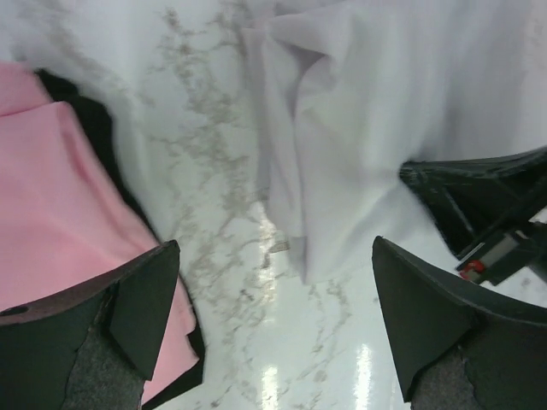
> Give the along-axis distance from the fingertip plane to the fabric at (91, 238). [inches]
roughly 1.4 in
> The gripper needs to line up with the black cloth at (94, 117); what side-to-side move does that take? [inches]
left 4.4 in
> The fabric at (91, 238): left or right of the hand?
left
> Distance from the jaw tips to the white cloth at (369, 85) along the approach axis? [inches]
roughly 5.3 in
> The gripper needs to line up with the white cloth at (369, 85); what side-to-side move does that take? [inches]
right 2.6 in
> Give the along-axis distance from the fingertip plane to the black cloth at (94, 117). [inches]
roughly 3.6 in
